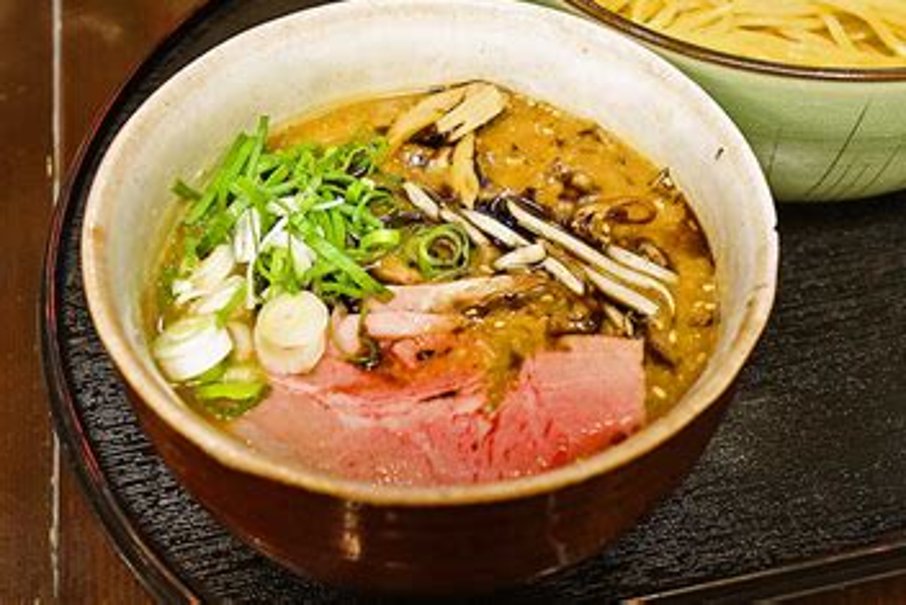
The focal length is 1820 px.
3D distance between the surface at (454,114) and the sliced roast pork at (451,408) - 89 mm
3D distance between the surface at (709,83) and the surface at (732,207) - 38 mm
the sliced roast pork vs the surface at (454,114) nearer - the sliced roast pork
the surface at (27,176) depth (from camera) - 504 mm
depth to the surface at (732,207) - 425 mm
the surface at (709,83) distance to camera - 448 mm
